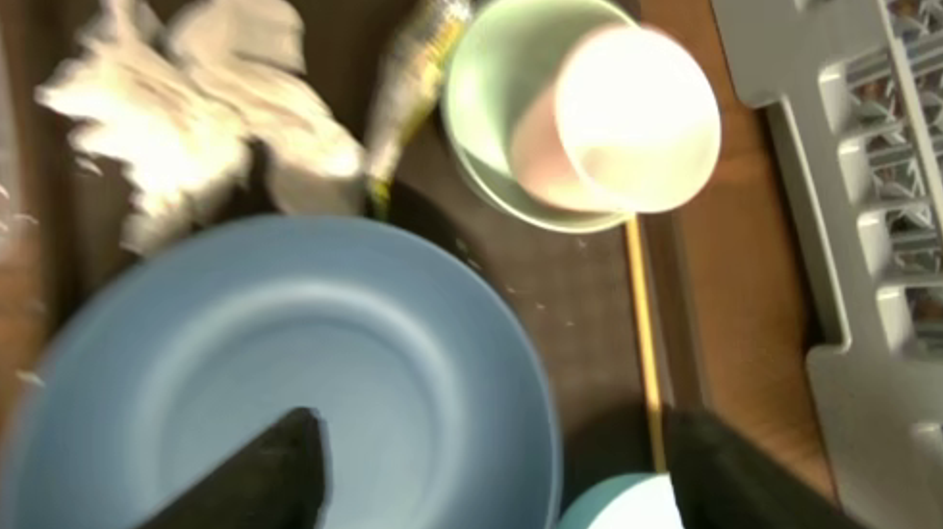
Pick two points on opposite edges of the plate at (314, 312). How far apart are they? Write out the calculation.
True size ≈ 19.0 cm
Edges: (39, 388), (547, 388)
Size in the image = 547 − 39 = 508 px
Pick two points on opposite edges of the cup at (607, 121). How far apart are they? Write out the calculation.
True size ≈ 7.6 cm
Edges: (552, 80), (699, 188)
Size in the image = √((699 − 552)² + (188 − 80)²) = 182 px
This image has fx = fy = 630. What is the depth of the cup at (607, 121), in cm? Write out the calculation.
Distance from the camera = focal length × true size / size in the image = 630 × 7.6 / 182 = 26.3 cm
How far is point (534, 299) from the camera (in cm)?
32.0
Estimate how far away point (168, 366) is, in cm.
24.9
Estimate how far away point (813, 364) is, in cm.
36.3
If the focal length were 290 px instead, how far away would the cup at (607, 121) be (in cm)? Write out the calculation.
Distance from the camera = focal length × true size / size in the image = 290 × 7.6 / 182 = 12.1 cm
